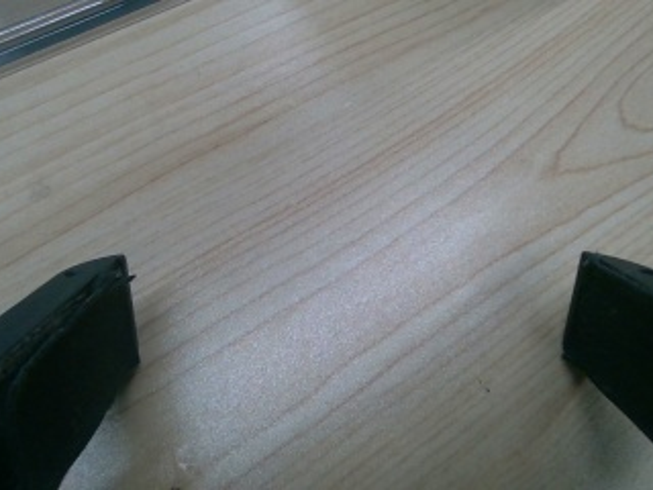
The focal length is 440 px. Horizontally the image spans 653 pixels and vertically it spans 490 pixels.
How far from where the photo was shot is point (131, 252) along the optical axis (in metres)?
0.105

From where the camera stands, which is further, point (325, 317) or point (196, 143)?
point (196, 143)

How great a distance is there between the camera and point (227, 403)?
91 millimetres

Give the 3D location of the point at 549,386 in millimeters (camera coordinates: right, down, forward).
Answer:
(47, 30, 96)

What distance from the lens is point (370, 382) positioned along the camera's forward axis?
9.4 cm

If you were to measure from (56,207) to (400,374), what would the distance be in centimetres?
9.4

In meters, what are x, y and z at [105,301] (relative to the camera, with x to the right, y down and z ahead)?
(-0.038, 0.010, 0.074)

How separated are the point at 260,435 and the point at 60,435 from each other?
0.038m

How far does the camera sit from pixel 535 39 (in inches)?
5.62

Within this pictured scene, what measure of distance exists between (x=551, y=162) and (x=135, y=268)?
111mm

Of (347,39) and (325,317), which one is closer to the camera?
(325,317)

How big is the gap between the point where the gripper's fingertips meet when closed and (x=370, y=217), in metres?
0.016

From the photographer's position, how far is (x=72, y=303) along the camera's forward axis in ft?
0.220

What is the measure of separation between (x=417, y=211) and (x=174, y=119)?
72 mm

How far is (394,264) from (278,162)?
4.1cm

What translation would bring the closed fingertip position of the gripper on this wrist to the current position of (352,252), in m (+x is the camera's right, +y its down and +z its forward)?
(0.003, -0.006, -0.006)

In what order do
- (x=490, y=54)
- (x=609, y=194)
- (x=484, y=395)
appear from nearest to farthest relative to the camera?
(x=484, y=395) → (x=609, y=194) → (x=490, y=54)

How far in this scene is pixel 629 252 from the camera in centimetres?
11.1

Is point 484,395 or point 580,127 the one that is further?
point 580,127

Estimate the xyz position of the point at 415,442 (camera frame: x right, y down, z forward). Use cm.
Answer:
(1.8, 3.9, 8.9)

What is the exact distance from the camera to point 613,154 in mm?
124

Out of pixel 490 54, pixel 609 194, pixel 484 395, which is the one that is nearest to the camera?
pixel 484 395

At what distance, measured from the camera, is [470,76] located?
13.5cm

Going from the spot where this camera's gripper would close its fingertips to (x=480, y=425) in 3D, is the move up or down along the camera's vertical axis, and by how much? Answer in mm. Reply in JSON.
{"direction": "down", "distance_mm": 29}

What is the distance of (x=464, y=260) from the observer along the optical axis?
0.108 meters

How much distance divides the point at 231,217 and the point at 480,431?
7.3 cm

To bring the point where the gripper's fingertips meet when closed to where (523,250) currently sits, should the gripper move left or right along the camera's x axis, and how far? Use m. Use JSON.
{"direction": "right", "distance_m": 0.044}
